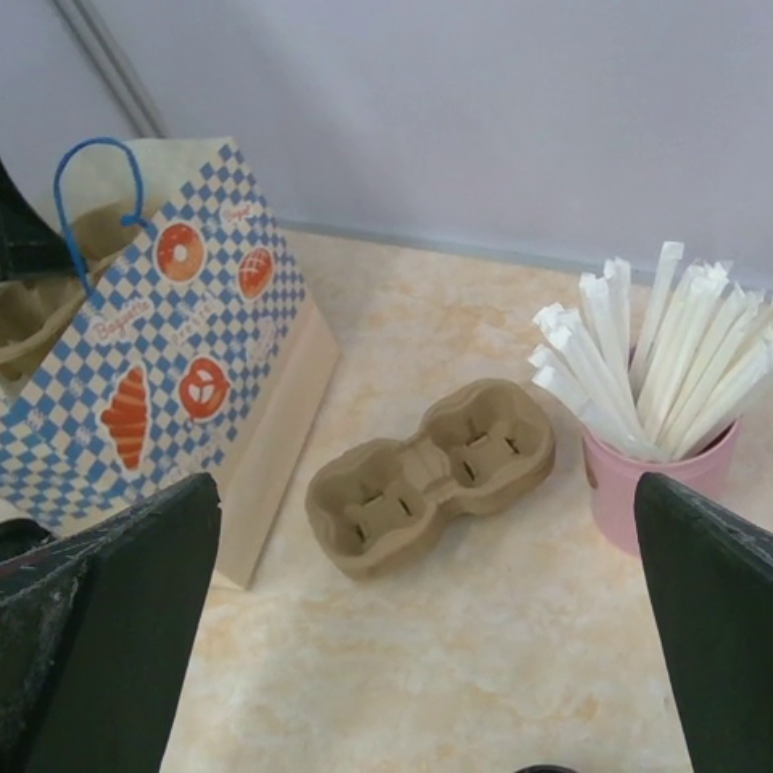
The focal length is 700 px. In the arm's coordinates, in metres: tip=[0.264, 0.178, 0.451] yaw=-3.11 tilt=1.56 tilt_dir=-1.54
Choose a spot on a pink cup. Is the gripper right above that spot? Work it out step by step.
Pink cup: at (612, 471)
Spot straight below the gripper: below the image
Gap right in the image: about 0.062 m
Gap up in the image: about 0.188 m
Image right, in the arm's axes = (cos(yaw), sin(yaw)) = (cos(-3.11), sin(-3.11)) = (-1.000, -0.032)
Image up, in the arm's axes = (-sin(yaw), cos(yaw)) = (0.032, -1.000)
Move = gap right * image right + gap up * image up = 0.062 * (-1.000, -0.032) + 0.188 * (0.032, -1.000) = (-0.056, -0.190) m
Goal = tip + move = (0.264, 0.178) + (-0.056, -0.190) = (0.208, -0.012) m
Distance to move = sqrt((-0.056)^2 + (-0.190)^2) = 0.198 m
Lined up (within 0.02 m)? 0.198 >= 0.02, so no
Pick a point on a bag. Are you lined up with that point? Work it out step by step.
Bag: at (105, 390)
Spot straight below the gripper: below the image
Gap right in the image: about -0.269 m
Gap up in the image: about 0.223 m
Image right, in the arm's axes = (cos(yaw), sin(yaw)) = (cos(-3.11), sin(-3.11)) = (-1.000, -0.032)
Image up, in the arm's axes = (-sin(yaw), cos(yaw)) = (0.032, -1.000)
Move = gap right * image right + gap up * image up = -0.269 * (-1.000, -0.032) + 0.223 * (0.032, -1.000) = (0.276, -0.214) m
Goal = tip + move = (0.264, 0.178) + (0.276, -0.214) = (0.540, -0.036) m
Distance to move = sqrt(0.276^2 + (-0.214)^2) = 0.349 m
Lined up (within 0.02 m)? 0.349 >= 0.02, so no
